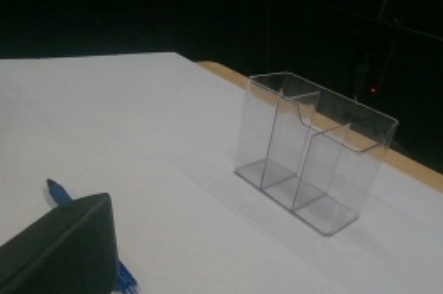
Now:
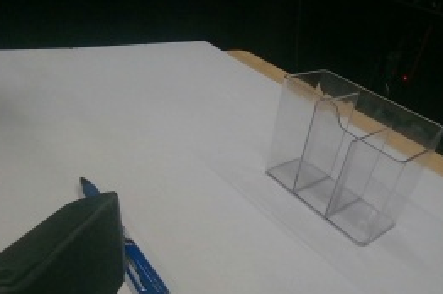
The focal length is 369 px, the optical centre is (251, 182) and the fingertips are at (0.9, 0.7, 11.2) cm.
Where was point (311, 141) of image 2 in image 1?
[275, 140]
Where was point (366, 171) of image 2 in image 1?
[328, 166]
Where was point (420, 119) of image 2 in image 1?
[375, 114]
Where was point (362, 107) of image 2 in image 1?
[324, 109]
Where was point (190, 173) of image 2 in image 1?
[159, 174]
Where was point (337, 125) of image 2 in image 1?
[299, 123]
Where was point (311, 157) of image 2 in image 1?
[277, 156]
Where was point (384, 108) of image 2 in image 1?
[344, 107]
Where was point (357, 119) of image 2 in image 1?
[319, 119]
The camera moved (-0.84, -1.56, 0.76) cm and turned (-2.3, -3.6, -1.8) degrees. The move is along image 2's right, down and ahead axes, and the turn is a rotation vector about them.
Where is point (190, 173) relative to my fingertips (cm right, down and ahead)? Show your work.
In image 1: (159, 174)
Lens distortion: small
With the camera's turn undone = (159, 174) rotated by (2.3, 3.6, 1.8) degrees = (184, 157)
Parallax in y = 157 - 173 = -16 px
Pixels from centre = 157 - 182 = -25 px
Depth = (focal length * move down - pixels from centre * move ahead) / parallax = (369 * (-1.56) - (-25) * 0.76) / (-16) = (-575.64 - (-19)) / (-16) = -556.64 / (-16) = 34.8 cm
Right of the camera = (x - centre x) * depth / focal length = (190 - 251) * 34.8 / 369 = -5.8 cm
Down from the camera = (y - centre y) * depth / focal length = (173 - 182) * 34.8 / 369 = -0.8 cm
From the fingertips = (right, down, depth) - fingertips = (-5.8, -0.8, 34.8) - (0.9, 0.7, 11.2) = (-6.7, -1.5, 23.6) cm
Between the fingers? no
